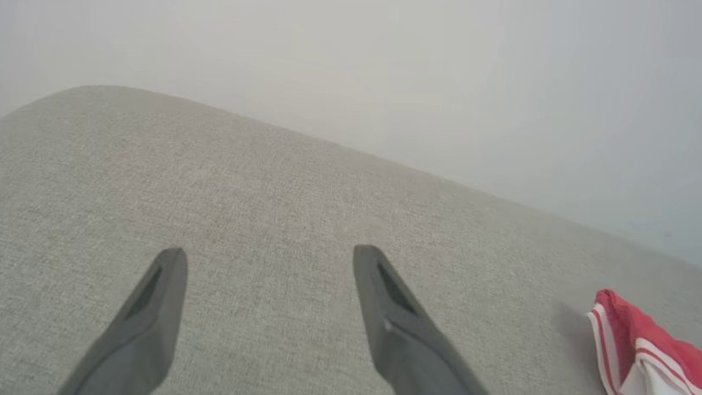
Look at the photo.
Q: depth from camera for pixel (15, 280)
A) 19.4 centimeters
B) 28.1 centimeters
C) 40.6 centimeters
A: A) 19.4 centimeters
Q: Looking at this photo, is pixel (123, 382) farther from the camera than pixel (63, 241)?
A) Yes
B) No
A: B) No
Q: Camera-wise, pixel (131, 376) or pixel (244, 177), which is closer?
A) pixel (244, 177)
B) pixel (131, 376)
A: B) pixel (131, 376)
Q: Okay, pixel (628, 282) versus pixel (432, 276): which one's closer to the camera?
A) pixel (432, 276)
B) pixel (628, 282)
A: A) pixel (432, 276)
Q: Can you estimate how far pixel (628, 282) is from pixel (15, 280)?
A) 71.7 centimeters
B) 40.4 centimeters
C) 22.7 centimeters
A: B) 40.4 centimeters
Q: How far off is pixel (63, 241) from pixel (123, 382)?
A) 7.8 centimeters
B) 33.5 centimeters
C) 20.6 centimeters
D) 12.7 centimeters
A: C) 20.6 centimeters
Q: In the actual world, pixel (432, 276) is how far from pixel (244, 177)?
A) 7.5 centimeters
B) 15.2 centimeters
C) 30.8 centimeters
D) 3.7 centimeters
A: B) 15.2 centimeters
